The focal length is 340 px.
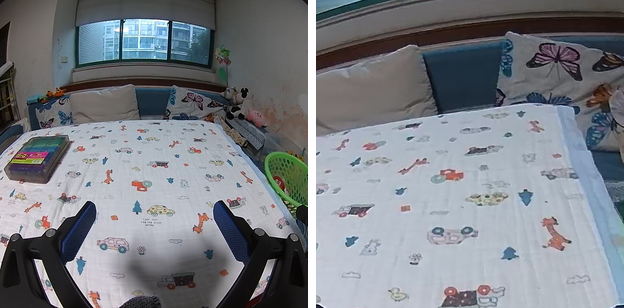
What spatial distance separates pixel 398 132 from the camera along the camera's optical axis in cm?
65.0

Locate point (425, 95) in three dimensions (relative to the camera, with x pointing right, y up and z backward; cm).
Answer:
(-17.7, 23.9, -133.8)

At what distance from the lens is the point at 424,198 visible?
0.421 meters

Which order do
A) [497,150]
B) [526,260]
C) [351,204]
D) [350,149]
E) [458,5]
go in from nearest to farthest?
[526,260] < [351,204] < [497,150] < [350,149] < [458,5]

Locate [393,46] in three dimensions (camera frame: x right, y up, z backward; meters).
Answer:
(-0.380, 0.559, -1.630)

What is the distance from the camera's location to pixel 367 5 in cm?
201.6

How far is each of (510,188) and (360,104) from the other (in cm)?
101.7

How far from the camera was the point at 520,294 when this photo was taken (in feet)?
0.861

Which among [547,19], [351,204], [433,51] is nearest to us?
[351,204]

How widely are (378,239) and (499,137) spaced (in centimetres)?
28.1

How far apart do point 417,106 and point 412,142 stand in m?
0.744

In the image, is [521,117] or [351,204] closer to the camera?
[351,204]

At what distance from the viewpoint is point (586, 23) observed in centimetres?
154.5

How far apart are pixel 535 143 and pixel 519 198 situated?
152 millimetres

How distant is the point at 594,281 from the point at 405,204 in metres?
0.246

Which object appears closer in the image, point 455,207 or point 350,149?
point 455,207

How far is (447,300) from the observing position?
0.877 ft

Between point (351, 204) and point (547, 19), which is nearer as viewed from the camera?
point (351, 204)

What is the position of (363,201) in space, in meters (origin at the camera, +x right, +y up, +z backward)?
(-0.144, -0.062, -0.437)

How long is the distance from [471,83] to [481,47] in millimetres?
157

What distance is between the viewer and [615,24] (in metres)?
1.532

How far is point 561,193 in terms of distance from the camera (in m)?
0.389

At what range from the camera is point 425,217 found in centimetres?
38.2
